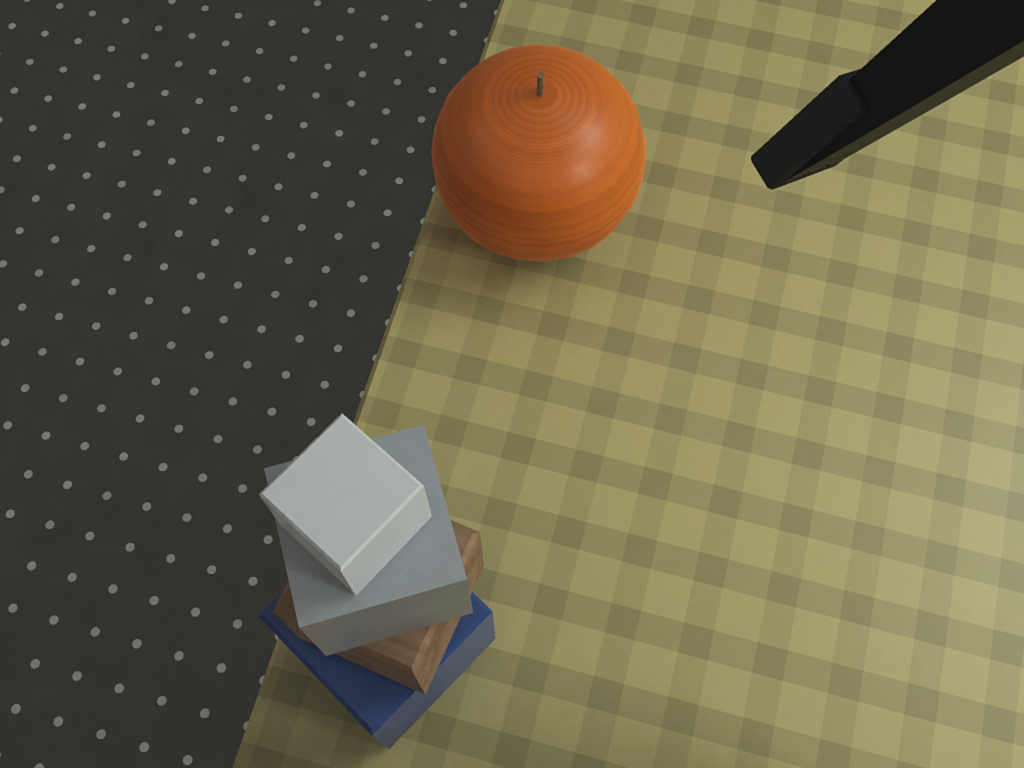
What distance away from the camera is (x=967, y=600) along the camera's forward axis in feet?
1.24

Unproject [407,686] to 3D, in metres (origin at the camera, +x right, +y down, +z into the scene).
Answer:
(-0.030, 0.085, 0.320)

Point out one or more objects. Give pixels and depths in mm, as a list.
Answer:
- cube (348,503): 235 mm

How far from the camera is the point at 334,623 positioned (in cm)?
25.6

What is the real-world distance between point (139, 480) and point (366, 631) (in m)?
1.04

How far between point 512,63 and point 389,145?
105.9 cm

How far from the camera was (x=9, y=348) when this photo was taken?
130.8 centimetres

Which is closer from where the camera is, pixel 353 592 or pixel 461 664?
pixel 353 592

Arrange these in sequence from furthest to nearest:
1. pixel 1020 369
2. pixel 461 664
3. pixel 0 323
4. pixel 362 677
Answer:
pixel 0 323 → pixel 1020 369 → pixel 461 664 → pixel 362 677

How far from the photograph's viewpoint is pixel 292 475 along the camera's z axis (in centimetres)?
23.8

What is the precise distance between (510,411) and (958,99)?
225 millimetres

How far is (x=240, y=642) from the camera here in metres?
1.18

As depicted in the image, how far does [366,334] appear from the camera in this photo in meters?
1.31

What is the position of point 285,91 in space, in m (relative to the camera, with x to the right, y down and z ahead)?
(-0.289, -0.373, 1.445)

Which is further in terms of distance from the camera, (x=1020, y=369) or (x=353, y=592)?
(x=1020, y=369)

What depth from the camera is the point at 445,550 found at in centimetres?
25.6

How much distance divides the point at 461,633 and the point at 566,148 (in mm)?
158

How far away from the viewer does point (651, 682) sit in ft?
1.21
